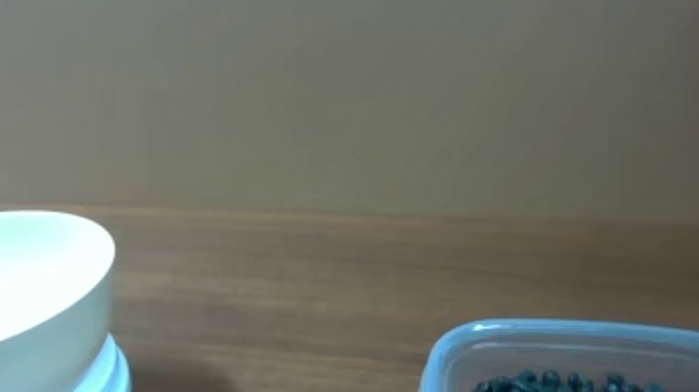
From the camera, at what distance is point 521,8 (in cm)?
54.7

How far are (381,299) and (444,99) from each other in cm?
19.9

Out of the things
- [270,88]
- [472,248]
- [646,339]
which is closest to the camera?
[646,339]

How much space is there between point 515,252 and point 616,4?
218 millimetres

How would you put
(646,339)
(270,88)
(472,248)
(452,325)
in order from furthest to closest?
(270,88) → (472,248) → (452,325) → (646,339)

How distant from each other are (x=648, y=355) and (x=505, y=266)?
0.214m

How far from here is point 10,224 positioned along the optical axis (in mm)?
399

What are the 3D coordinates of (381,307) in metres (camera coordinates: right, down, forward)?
(0.023, 0.084, 0.481)

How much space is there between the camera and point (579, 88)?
56.5 cm

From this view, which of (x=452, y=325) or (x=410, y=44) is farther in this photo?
(x=410, y=44)

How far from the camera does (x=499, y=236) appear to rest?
0.585 metres

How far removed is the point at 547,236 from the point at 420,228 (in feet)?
0.372

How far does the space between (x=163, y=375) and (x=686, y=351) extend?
0.305m

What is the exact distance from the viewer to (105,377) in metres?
0.353

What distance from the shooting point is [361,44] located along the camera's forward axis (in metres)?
0.578

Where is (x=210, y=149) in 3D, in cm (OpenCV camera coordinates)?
(-13.9, -4.6, 63.8)

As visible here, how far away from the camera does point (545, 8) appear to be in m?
0.545

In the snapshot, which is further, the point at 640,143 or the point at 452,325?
the point at 640,143

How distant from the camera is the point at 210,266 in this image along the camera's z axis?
0.549 m

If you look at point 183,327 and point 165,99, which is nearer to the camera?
point 183,327

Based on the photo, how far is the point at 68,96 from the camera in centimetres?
63.7

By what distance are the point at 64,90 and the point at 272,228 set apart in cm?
25.4

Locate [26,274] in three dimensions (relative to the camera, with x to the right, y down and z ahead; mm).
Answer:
(-207, 50, 399)
